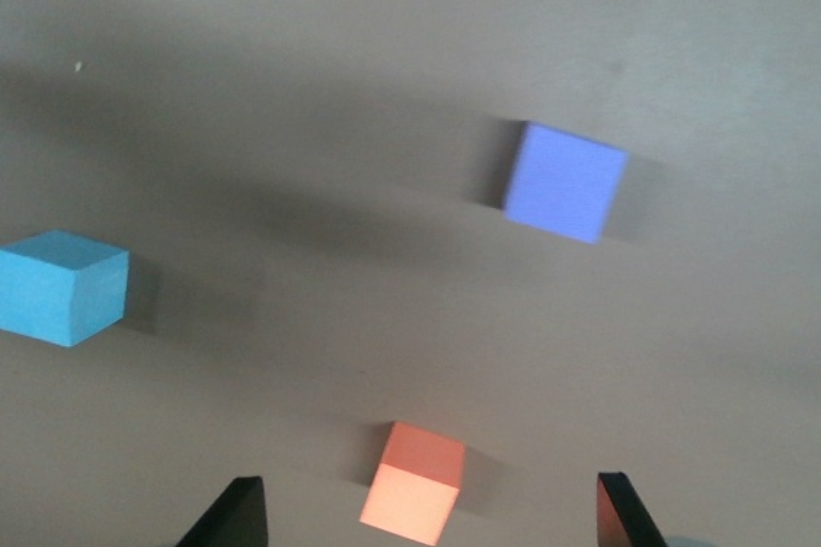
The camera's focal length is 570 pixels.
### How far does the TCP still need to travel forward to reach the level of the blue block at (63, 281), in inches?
I'd say 9.2 in.

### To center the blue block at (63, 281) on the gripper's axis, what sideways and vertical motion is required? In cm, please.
Go 27.0 cm to the left and 3.2 cm up.

